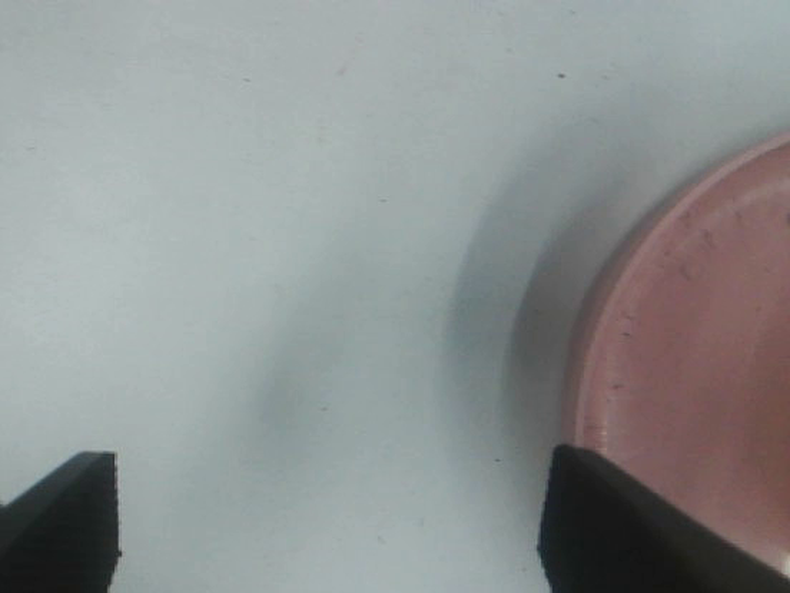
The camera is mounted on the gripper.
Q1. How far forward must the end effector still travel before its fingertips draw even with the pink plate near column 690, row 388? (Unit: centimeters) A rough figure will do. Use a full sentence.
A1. In the gripper's forward direction, the gap from the tips to the pink plate near column 690, row 388 measures 12 cm.

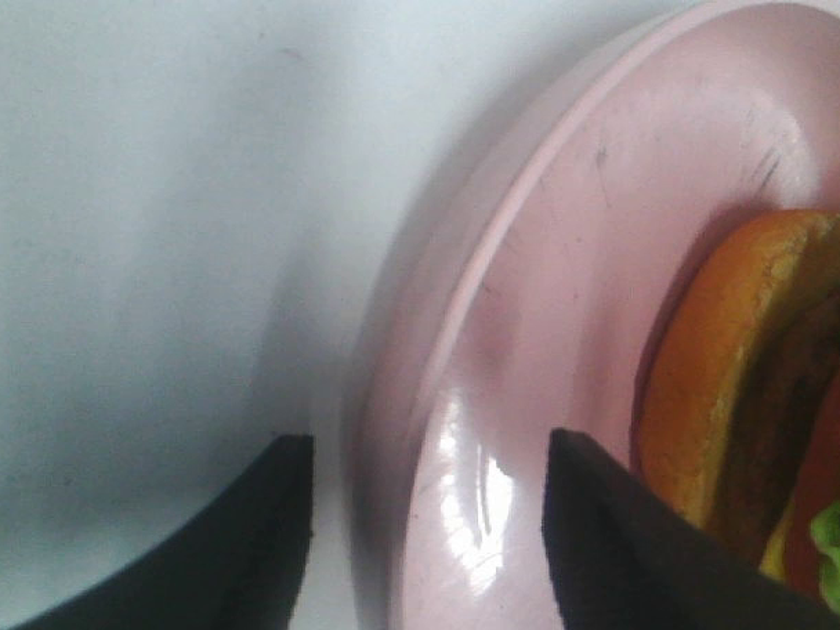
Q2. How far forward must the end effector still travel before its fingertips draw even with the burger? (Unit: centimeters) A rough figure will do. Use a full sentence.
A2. In the gripper's forward direction, the gap from the tips to the burger measures 4 cm.

